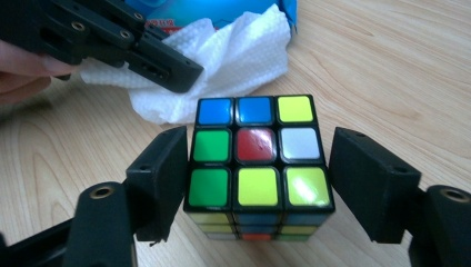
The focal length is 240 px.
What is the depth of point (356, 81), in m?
0.192
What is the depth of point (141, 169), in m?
0.065
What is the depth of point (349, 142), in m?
0.079
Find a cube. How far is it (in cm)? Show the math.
Location: (258, 152)
Opposite edges: (190, 167), (324, 167)
Apparent span = 324 - 190 = 134 px
True span ~ 4.6 cm
Depth = focal length * true span / apparent span = 240 * 4.6 / 134 = 8.2 cm
